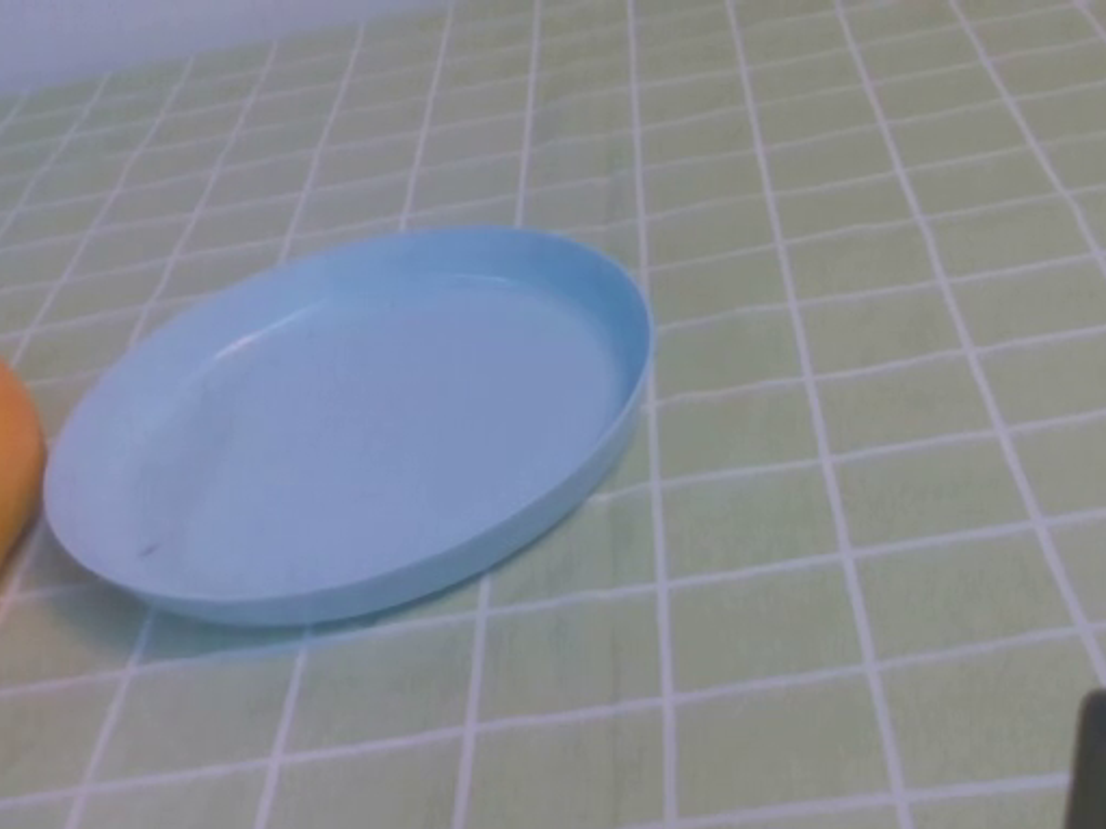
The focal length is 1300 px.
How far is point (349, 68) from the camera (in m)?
0.634
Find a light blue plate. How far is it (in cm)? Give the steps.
Position in the image: (345, 433)
Edge pixels: (55, 530), (650, 332)
Span in pixels = sqrt((650 - 55)^2 + (530 - 332)^2) = 627 px
True span: about 17.9 cm
Depth = focal length * true span / span in pixels = 1300 * 17.9 / 627 = 37.1 cm
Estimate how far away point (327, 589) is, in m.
0.325
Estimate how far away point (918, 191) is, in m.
0.466
